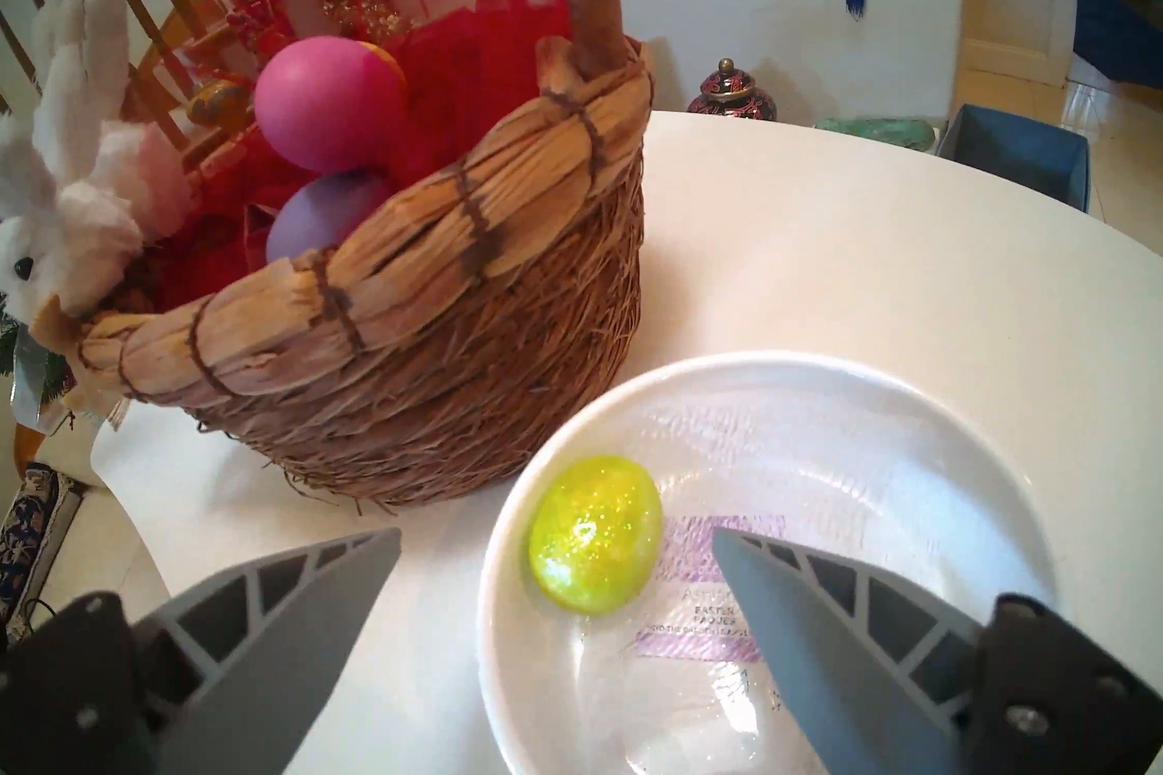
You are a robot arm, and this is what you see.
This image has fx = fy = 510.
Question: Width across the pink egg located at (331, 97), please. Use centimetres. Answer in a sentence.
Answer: The physical width of the pink egg located at (331, 97) comes out to 4.2 centimetres.

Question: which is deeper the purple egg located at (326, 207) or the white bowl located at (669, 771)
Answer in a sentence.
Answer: Of the purple egg located at (326, 207) and the white bowl located at (669, 771), the one with the larger depth is the purple egg.

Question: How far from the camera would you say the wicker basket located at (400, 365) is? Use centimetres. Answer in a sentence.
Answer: The estimated depth of the wicker basket located at (400, 365) from the camera is 13.9 centimetres.

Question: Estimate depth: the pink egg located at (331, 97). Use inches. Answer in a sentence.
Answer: The pink egg located at (331, 97) is at a depth of 5.1 inches.

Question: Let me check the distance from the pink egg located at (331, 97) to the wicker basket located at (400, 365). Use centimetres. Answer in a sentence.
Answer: The vector from the pink egg located at (331, 97) to the wicker basket located at (400, 365) has a length of 7.6 centimetres.

